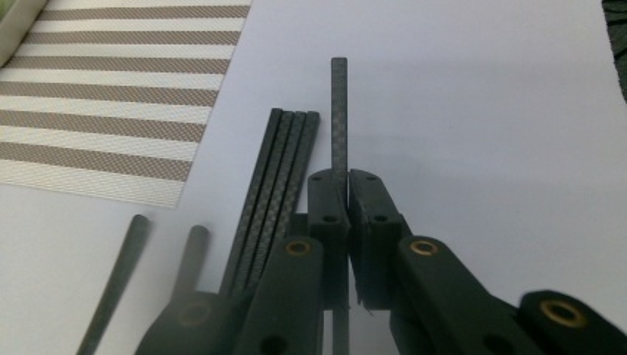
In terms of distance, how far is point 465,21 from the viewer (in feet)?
0.567

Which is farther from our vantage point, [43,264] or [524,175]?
[43,264]

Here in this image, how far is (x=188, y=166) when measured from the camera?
0.166 metres

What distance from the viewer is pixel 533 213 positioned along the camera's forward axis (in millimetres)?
128

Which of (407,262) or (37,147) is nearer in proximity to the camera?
(407,262)

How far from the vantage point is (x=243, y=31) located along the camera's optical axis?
199 millimetres

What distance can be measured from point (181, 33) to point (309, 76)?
98 millimetres

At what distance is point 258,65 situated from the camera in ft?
0.609

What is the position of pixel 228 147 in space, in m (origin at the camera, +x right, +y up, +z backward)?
(-0.044, 0.015, -0.167)

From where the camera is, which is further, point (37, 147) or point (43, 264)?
point (37, 147)

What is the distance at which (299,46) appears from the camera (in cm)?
18.6

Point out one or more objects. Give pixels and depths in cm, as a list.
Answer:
- single black chopstick (337, 111): 10.7 cm

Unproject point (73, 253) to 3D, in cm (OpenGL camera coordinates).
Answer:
(-11.9, -3.8, -15.8)

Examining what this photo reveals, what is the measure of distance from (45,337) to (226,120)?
0.130 metres

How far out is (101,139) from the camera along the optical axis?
0.604 ft

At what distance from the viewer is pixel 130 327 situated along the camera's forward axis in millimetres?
138

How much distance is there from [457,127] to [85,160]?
199mm

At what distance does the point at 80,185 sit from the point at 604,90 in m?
0.263
